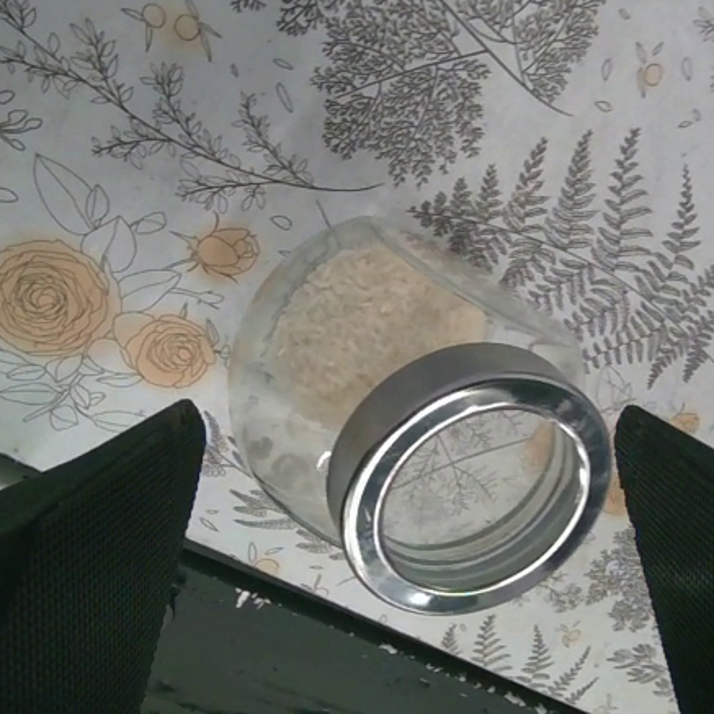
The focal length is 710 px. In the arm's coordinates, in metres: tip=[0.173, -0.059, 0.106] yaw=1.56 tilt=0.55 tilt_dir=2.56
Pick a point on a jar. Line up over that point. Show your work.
Jar: at (446, 453)
Spot straight below the gripper: (411, 417)
Error right in the image: about 0.010 m
Error up in the image: about -0.014 m
Image right, in the arm's axes = (cos(yaw), sin(yaw)) = (cos(1.56), sin(1.56)) = (0.011, 1.000)
Image up, in the arm's axes = (-sin(yaw), cos(yaw)) = (-1.000, 0.011)
Move = error right * image right + error up * image up = 0.010 * (0.011, 1.000) + (-0.014) * (-1.000, 0.011) = (0.014, 0.010) m
New position = tip + move = (0.173, -0.059) + (0.014, 0.010) = (0.187, -0.049) m
Distance to move = sqrt(0.014^2 + 0.010^2) = 0.017 m
Lined up before moving (within 0.02 m)? 0.017 < 0.02, so yes
